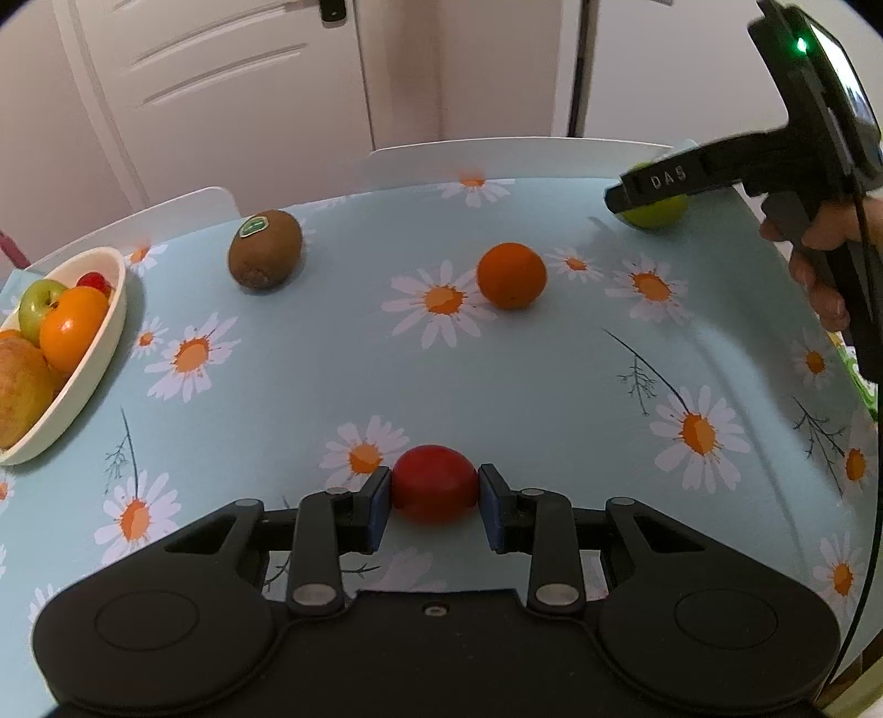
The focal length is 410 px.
Against the kiwi at (265, 248), in depth from the camera, the small red fruit at (434, 480) is closer.
To reach the small red fruit at (434, 480), the kiwi at (265, 248) would have to move horizontally in the image, toward the right.
The horizontal direction the orange at (510, 273) must move in the image to reach the white bowl at (82, 380) is left.
